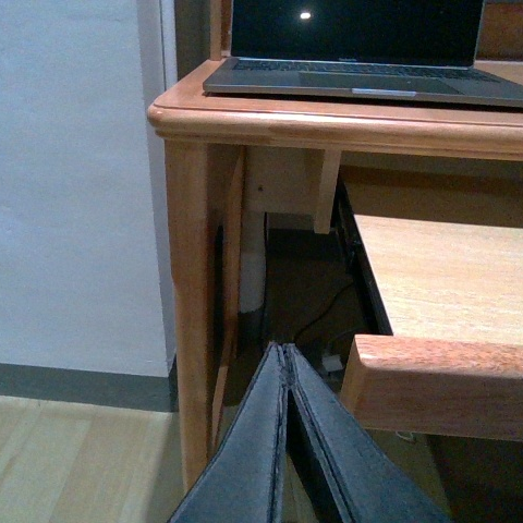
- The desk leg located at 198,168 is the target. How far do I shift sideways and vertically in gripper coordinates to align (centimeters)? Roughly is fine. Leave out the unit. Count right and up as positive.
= (-4, -4)
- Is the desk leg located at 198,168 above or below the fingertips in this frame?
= above
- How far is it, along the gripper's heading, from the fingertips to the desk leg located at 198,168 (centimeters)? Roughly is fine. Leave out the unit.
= 28
